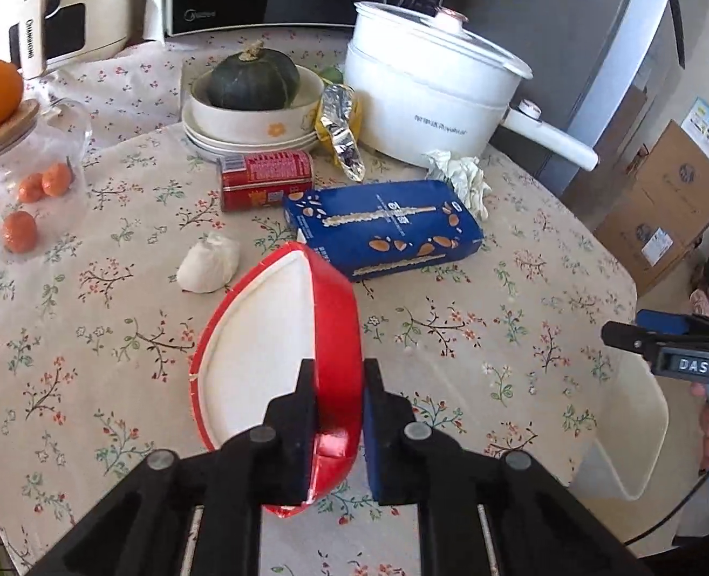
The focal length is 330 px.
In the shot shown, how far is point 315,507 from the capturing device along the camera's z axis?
169 mm

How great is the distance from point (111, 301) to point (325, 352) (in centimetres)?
20.5

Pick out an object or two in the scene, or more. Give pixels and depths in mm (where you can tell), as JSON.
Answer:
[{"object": "green squash", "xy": [253, 93], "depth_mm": 270}, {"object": "crushed red paper bowl", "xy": [266, 357]}, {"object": "yellow foil wrapper", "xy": [342, 130], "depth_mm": 315}, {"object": "small white wad", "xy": [210, 271], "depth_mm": 222}, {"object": "crumpled white tissue", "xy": [461, 179], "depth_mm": 334}, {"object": "red can", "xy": [266, 179], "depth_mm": 265}]

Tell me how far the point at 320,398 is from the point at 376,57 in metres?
0.35

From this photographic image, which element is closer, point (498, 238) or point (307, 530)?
point (307, 530)

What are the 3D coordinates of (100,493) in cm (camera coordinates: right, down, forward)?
(-15.7, 13.1, 13.1)

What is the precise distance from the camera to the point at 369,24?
28.0cm

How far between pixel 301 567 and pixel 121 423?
14.6 centimetres

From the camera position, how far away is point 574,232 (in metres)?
0.42

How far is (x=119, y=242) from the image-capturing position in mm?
239

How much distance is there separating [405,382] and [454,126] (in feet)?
0.91

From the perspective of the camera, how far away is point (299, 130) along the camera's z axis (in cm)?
30.4

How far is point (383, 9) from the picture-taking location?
319 mm

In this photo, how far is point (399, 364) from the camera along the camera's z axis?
0.24 meters

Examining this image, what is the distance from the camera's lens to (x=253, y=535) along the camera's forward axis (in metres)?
0.05

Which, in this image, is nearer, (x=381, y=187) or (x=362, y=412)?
(x=362, y=412)

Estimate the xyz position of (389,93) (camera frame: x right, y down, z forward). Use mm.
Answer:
(40, -212, 316)

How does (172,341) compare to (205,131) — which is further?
(205,131)
